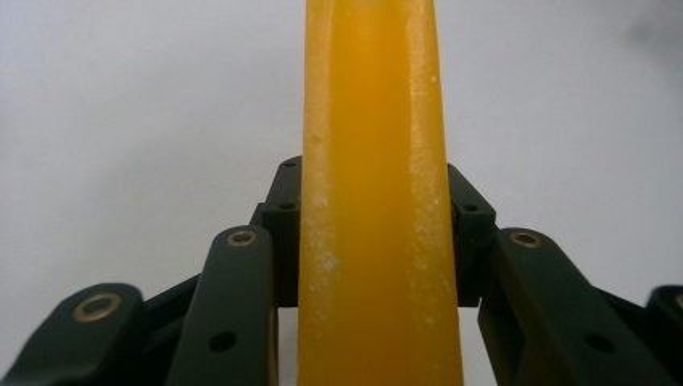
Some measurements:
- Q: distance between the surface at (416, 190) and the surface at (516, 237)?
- I get 0.025m.
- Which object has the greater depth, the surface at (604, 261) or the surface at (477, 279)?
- The surface at (604, 261), by depth.
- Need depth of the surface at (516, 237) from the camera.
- The camera is 0.078m from the surface at (516, 237).
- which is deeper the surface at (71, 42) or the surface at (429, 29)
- I think the surface at (71, 42).
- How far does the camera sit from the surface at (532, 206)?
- Roughly 0.193m from the viewpoint.
